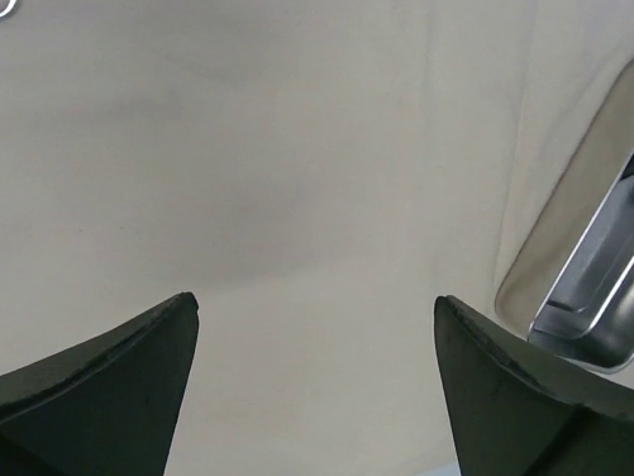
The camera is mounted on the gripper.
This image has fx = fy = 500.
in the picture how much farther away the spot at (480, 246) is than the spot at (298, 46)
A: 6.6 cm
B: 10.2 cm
B: 10.2 cm
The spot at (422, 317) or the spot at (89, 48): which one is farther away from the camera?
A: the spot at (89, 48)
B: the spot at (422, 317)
B: the spot at (422, 317)
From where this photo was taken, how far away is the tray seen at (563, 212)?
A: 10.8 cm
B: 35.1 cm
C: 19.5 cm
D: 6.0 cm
B: 35.1 cm
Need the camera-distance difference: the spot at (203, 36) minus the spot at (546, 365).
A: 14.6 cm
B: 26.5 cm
A: 14.6 cm
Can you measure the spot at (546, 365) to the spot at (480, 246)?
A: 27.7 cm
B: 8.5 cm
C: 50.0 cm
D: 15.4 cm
A: 27.7 cm
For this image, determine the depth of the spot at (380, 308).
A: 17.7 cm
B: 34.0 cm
B: 34.0 cm
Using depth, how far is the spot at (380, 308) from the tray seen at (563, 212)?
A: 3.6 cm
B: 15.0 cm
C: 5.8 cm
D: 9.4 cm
B: 15.0 cm
